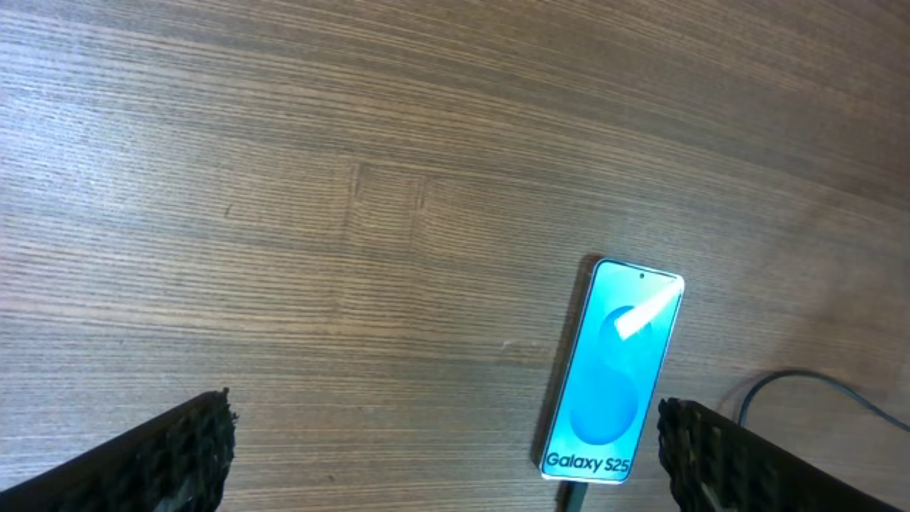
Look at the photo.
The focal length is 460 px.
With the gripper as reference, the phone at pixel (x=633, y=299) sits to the right.
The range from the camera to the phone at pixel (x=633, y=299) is 0.295 meters.
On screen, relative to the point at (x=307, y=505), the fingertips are higher.
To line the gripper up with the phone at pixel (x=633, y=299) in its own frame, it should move 0.114 meters right and 0.082 meters down.
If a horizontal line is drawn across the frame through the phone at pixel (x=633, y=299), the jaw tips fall below it.
